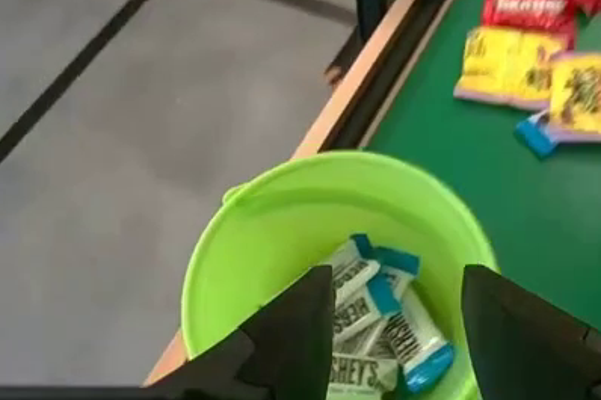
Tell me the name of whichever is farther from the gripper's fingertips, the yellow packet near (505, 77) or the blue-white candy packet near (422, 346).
the yellow packet

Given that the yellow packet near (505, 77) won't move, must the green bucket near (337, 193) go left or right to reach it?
right

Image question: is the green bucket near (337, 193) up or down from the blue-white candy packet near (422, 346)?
up

